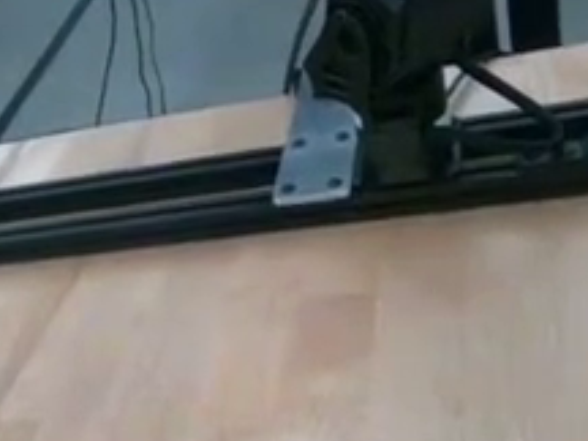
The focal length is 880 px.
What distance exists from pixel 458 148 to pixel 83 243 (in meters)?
0.26

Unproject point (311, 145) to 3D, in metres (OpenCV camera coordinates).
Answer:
(0.010, -0.049, 0.608)

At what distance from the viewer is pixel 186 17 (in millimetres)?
3226

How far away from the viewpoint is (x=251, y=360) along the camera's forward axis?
490 mm

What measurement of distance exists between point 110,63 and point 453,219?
2676mm

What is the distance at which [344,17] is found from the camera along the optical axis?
0.50 meters

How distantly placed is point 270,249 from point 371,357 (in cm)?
12.5

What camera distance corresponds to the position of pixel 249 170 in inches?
24.37

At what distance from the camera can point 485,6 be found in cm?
51.5

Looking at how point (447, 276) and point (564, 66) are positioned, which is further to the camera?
point (564, 66)

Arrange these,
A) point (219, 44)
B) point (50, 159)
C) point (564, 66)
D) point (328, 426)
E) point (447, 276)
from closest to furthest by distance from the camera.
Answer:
point (328, 426) → point (447, 276) → point (564, 66) → point (50, 159) → point (219, 44)

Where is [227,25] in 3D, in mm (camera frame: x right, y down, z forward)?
(-237, -653, 3083)

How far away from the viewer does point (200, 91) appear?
9.011 feet

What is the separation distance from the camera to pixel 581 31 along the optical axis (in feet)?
8.38

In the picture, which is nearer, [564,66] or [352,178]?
[352,178]

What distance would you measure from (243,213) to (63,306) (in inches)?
5.27

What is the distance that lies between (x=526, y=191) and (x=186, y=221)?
0.701ft

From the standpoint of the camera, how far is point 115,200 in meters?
0.65

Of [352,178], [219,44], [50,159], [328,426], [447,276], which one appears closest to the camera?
[328,426]

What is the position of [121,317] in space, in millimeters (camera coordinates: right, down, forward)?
(-110, 61, 550)

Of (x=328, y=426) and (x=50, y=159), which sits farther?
(x=50, y=159)

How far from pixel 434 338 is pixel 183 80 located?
8.087ft

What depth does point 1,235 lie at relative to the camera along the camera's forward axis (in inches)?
24.93
